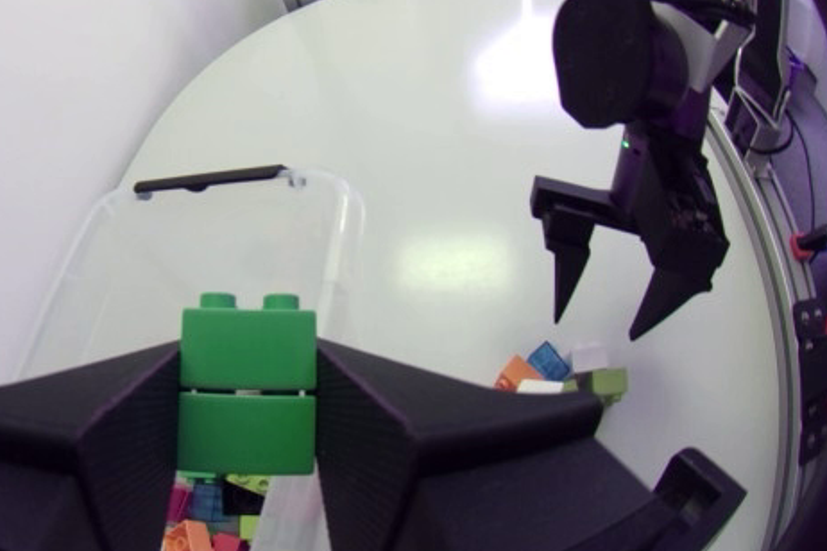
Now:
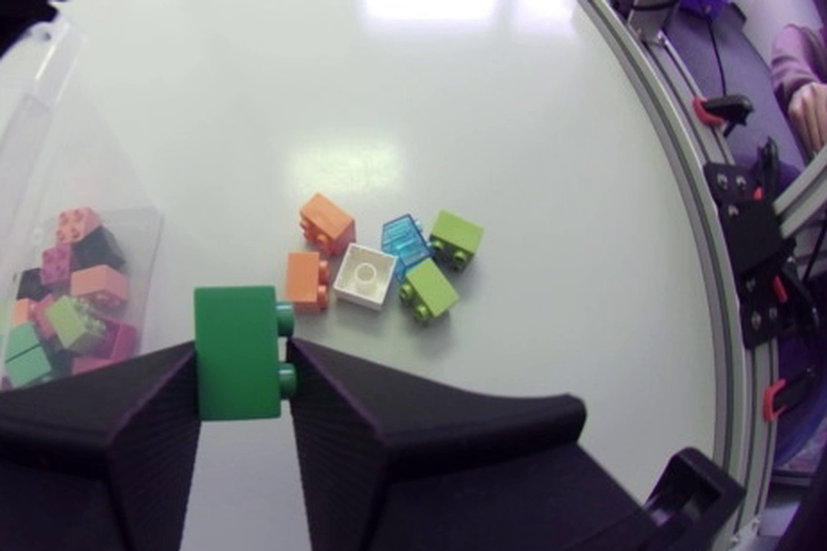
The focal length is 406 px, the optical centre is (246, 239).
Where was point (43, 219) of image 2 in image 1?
hidden
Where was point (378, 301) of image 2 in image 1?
hidden
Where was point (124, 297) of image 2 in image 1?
hidden
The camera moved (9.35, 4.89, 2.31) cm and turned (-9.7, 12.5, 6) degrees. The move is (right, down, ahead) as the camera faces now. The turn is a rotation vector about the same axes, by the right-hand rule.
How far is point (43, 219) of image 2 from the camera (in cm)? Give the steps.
In image 1: hidden, so can't triangulate
Estimated depth ≈ 17.3 cm
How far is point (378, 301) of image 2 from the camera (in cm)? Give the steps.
In image 1: hidden, so can't triangulate
Estimated depth ≈ 22.9 cm
